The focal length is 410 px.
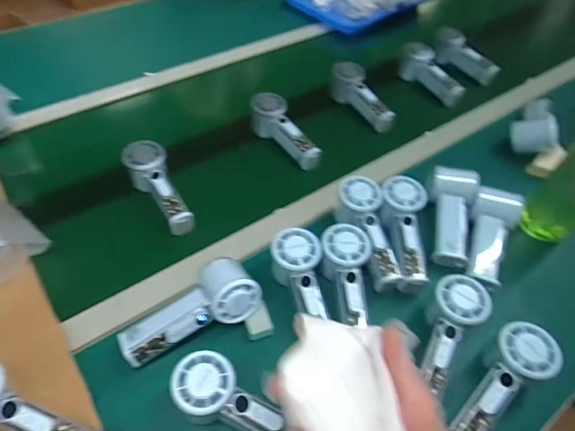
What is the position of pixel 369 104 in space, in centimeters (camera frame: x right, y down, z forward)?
(14.0, -19.1, 70.3)

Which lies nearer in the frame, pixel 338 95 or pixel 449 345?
pixel 449 345

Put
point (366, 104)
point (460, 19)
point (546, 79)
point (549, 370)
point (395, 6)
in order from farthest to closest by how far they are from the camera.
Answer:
point (460, 19)
point (395, 6)
point (546, 79)
point (366, 104)
point (549, 370)

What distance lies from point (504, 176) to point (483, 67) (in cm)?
25.0

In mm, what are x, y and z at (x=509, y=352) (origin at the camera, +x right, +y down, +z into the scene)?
(224, 138, 416)

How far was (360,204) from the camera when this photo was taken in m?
0.529

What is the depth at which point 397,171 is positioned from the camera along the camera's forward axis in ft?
2.147

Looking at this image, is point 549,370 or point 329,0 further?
point 329,0

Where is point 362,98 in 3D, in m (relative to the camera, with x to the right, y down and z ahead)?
(0.131, -0.205, 0.714)

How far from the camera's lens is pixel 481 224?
553mm

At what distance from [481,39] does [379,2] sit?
1.663ft

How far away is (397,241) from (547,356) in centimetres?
19.7

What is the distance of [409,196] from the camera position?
53.7 centimetres

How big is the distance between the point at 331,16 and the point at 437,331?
80.0cm

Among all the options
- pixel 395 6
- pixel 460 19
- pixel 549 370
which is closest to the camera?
pixel 549 370

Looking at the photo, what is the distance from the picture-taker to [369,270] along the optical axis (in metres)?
0.512

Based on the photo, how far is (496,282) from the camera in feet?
1.669

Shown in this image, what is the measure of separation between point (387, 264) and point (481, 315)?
0.115 meters

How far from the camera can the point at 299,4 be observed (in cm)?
104.3

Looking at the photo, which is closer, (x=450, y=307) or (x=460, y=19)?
(x=450, y=307)

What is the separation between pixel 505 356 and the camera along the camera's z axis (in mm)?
419

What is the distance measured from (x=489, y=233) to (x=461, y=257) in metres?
0.056

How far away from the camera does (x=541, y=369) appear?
41.8 cm
